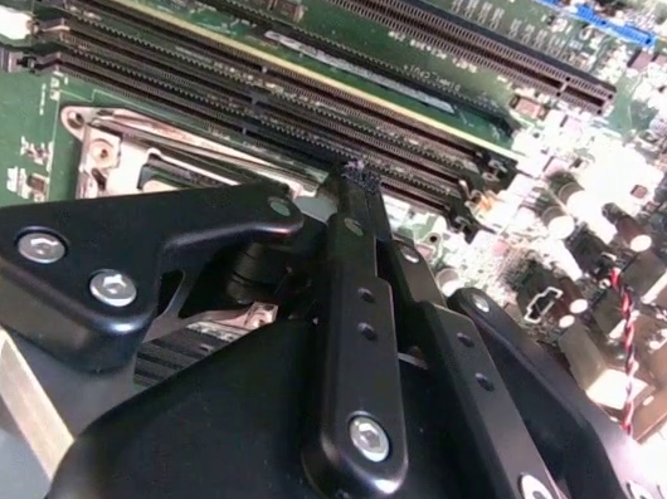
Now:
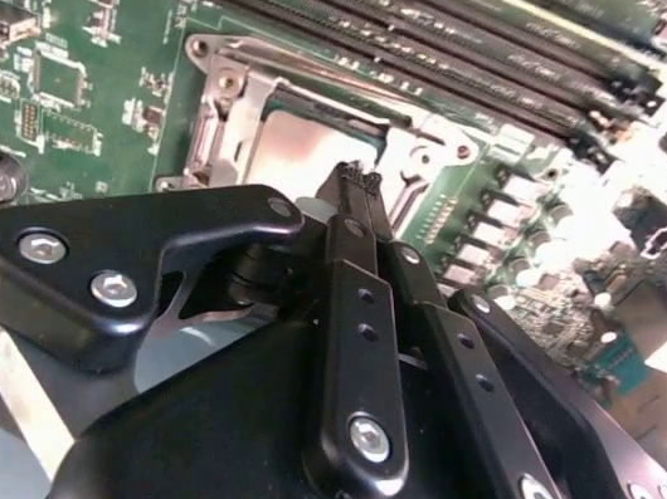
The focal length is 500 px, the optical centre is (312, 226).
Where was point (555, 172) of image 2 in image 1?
[437, 237]
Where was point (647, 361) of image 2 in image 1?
hidden
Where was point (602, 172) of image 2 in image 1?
[469, 242]
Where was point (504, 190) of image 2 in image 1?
hidden
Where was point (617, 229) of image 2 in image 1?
[505, 291]
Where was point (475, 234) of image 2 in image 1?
hidden
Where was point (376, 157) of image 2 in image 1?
hidden
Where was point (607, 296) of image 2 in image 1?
hidden
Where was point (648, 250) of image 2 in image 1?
[530, 315]
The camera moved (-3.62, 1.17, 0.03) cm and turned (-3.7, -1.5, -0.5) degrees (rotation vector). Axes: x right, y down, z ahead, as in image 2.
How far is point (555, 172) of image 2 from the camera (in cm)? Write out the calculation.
In image 1: (437, 237)
Lens distortion: small
Without the rotation = (437, 237) rotated by (3.7, 1.5, 0.5) degrees = (451, 206)
Disparity in x = 451 - 555 = -104 px
Pixels from centre = 451 - 312 = 139 px
Depth = (focal length * move right - pixels from centre * move ahead) / disparity = (500 * (-3.62) - 139 * 0.03) / (-104) = (-1810 - 4.17) / (-104) = -1814.17 / (-104) = 17.4 cm
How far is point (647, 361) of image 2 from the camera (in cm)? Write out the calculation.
In image 1: hidden, so can't triangulate
Estimated depth ≈ 17.7 cm
